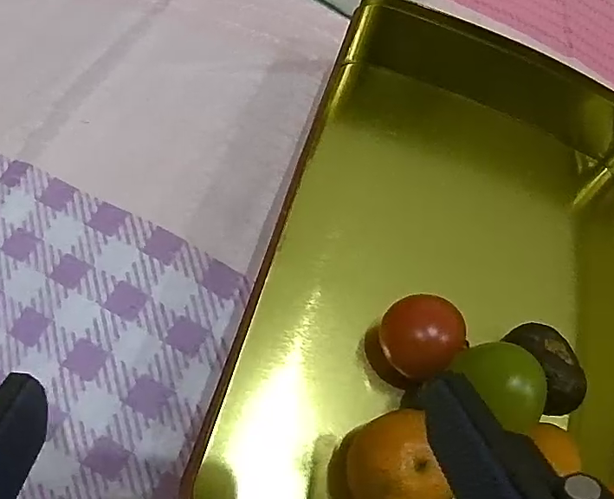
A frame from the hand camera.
Question: Depth reading at the spot at (146,87)? (Unit: inches)
Answer: 9.4 in or so.

Question: Estimate how far the spot at (11,87) lies from the spot at (21,206) in the physical scene. (Unit: inches)
Answer: Just about 2.9 in.

Question: Estimate how far from the lens the spot at (11,87) is. (Unit: inches)
Answer: That's 8.9 in.

Question: distance camera the spot at (203,168)
(Unit: inches)
Answer: Close to 8.8 in.

Question: What's the depth of the spot at (21,206) in this frame? (Unit: inches)
Answer: 7.8 in or so.

Question: depth from camera for the spot at (536,297)
(Unit: inches)
Answer: Approximately 8.9 in.

Question: Would you say the spot at (255,430) lies more than 5 in from where the camera is?
Answer: Yes.

Question: Depth reading at the spot at (315,425)? (Unit: inches)
Answer: Somewhere near 7.2 in.

